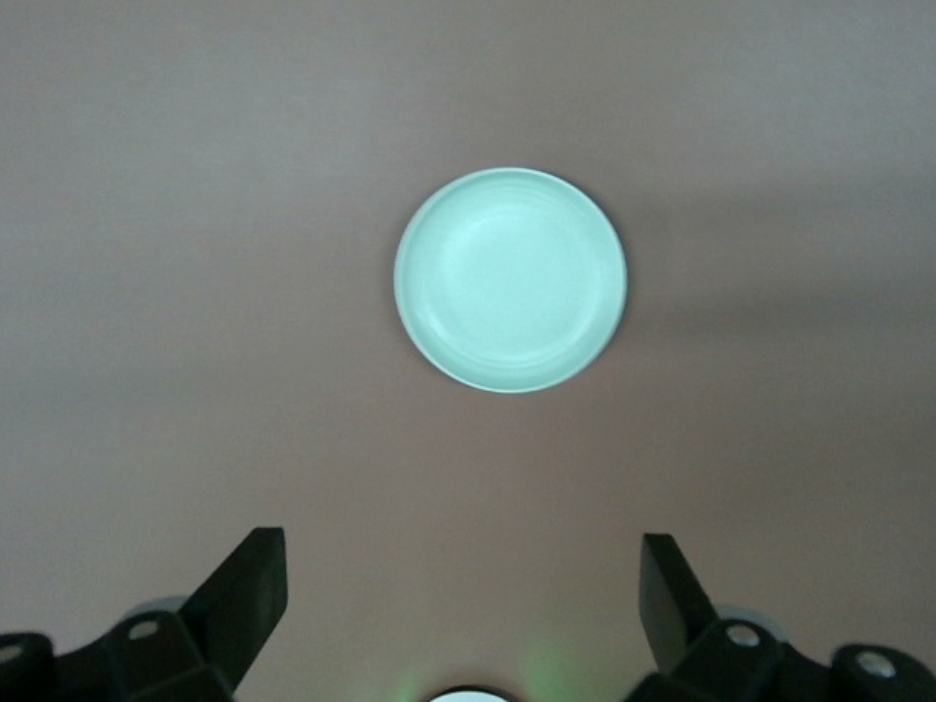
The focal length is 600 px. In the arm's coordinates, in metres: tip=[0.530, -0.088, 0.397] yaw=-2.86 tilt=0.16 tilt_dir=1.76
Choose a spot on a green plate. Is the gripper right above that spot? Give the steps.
Green plate: pixel (509, 266)
Going straight down, the gripper lands at: (496, 296)
Error right in the image ≈ 0.012 m
Error up in the image ≈ 0.027 m
Image right, in the arm's axes = (cos(yaw), sin(yaw)) = (cos(-2.86), sin(-2.86)) = (-0.961, -0.278)
Image up, in the arm's axes = (-sin(yaw), cos(yaw)) = (0.278, -0.961)
Move = error right × image right + error up × image up = 0.012 × (-0.961, -0.278) + 0.027 × (0.278, -0.961) = (-0.004, -0.029) m
Target = tip + move = (0.530, -0.088) + (-0.004, -0.029) = (0.526, -0.117) m
Distance to move = √((-0.004)² + (-0.029)²) = 0.029 m
Lined up (within 0.02 m)? 0.029 ≥ 0.02, so no
